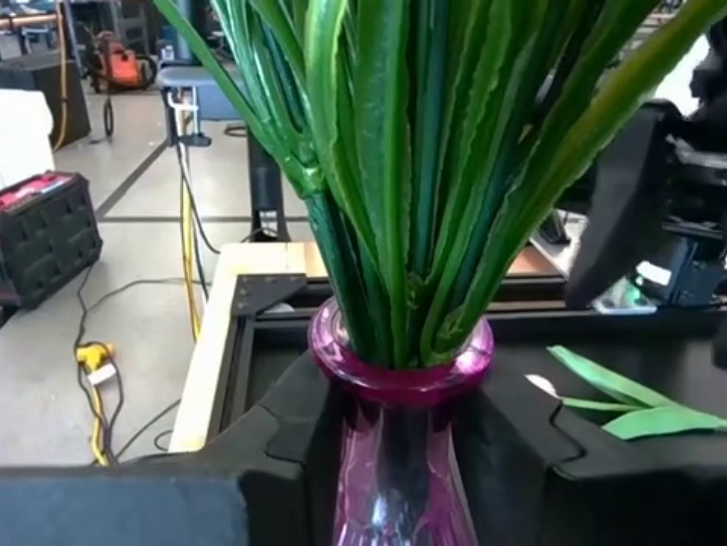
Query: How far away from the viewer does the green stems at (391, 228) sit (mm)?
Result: roughly 74 millimetres
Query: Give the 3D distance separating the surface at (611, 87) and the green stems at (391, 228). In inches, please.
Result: roughly 1.4 inches
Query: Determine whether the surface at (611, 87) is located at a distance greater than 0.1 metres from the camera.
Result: no
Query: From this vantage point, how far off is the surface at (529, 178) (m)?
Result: roughly 0.073 metres
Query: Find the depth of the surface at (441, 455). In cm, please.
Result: roughly 9.2 centimetres
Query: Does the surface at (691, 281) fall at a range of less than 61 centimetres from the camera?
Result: yes
